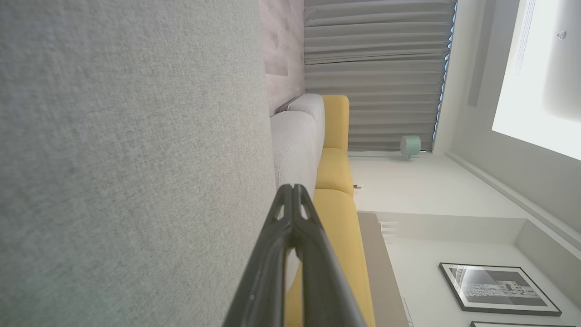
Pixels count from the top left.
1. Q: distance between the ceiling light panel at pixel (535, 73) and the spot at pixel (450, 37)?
4.5 feet.
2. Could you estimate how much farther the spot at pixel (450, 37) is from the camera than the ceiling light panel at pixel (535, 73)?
3.4 feet.
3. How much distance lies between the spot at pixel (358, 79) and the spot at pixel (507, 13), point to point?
5.6 feet.
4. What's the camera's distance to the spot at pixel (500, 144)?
7.4 feet.
